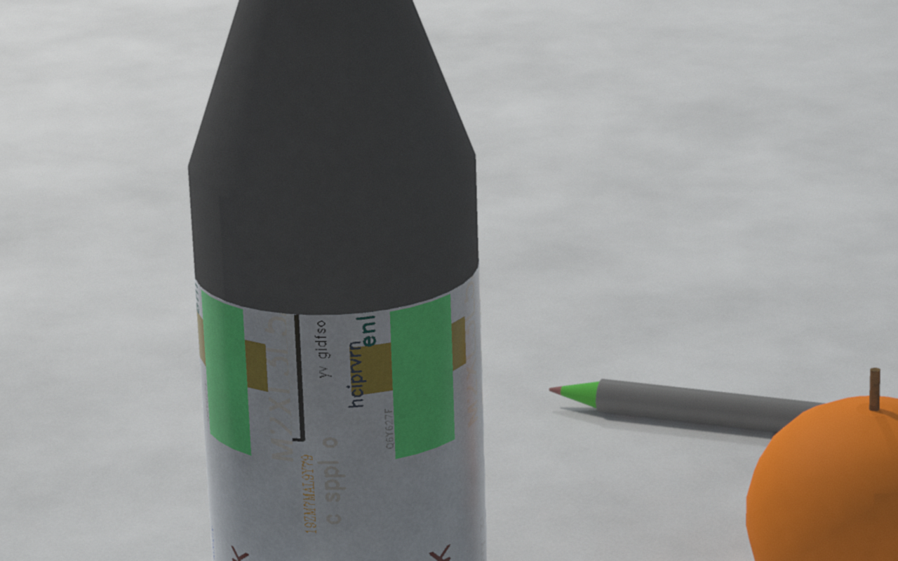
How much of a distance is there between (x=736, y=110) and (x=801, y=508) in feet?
1.48

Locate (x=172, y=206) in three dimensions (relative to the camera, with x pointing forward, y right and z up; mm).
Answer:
(994, -98, 26)

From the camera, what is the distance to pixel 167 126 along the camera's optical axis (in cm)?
108.6

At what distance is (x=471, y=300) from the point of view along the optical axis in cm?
58.3

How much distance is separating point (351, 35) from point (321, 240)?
0.04 metres

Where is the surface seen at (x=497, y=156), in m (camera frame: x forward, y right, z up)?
(1.039, 0.018, 0.046)

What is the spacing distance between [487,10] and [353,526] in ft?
2.23

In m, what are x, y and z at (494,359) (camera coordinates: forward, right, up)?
(0.848, 0.014, -0.024)

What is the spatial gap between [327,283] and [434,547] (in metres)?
0.07

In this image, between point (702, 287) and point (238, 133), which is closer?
point (238, 133)

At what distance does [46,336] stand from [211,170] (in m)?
0.32

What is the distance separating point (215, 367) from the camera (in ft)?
1.91

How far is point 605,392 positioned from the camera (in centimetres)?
80.1

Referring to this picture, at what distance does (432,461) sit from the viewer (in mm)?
582

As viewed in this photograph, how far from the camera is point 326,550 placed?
1.907 ft

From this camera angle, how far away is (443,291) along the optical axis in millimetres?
572

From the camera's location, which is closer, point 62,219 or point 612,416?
point 612,416

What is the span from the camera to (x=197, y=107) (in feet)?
3.64

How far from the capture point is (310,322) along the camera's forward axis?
56.4 cm

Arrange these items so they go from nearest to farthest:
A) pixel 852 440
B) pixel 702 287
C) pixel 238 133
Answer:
pixel 238 133 < pixel 852 440 < pixel 702 287

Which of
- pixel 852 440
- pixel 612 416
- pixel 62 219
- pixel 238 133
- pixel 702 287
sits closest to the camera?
pixel 238 133

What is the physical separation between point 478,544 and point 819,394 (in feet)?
0.78
